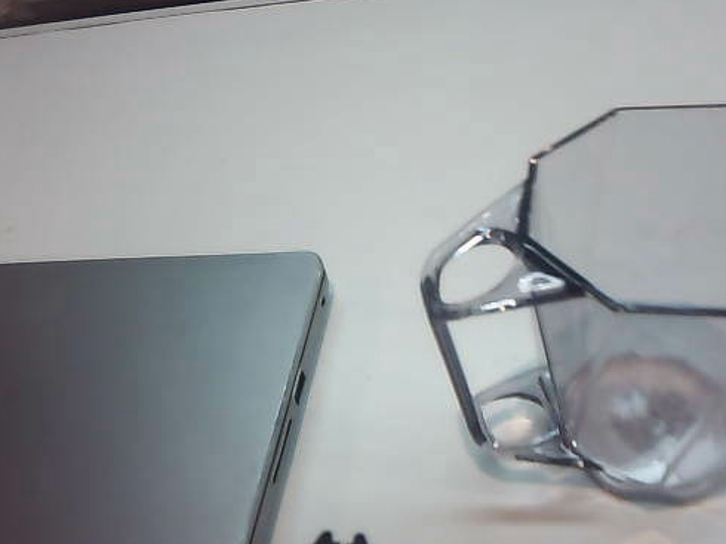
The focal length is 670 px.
- Estimate the camera's range to the laptop at pixel (104, 436).
- 258 millimeters
- Check the photo: how much farther is pixel (322, 21) than pixel (600, 45)?
- 100 millimeters
- Guess how far pixel (308, 183) is from the lens.
- 375 millimeters
- Is pixel (516, 446) more distant from the camera than 300 millimeters?
- no
- Pixel (360, 526) nearer to the lens than pixel (474, 128)?
- yes
- How far apart are pixel (600, 45) and the laptop at pixel (104, 436) in real space, point to point?
- 347 millimeters
- How far away does pixel (606, 190) sit from the point where this was shot?
- 201 millimeters
- Length of the straight line joining pixel (322, 21) and pixel (360, 526)?
- 391 millimeters
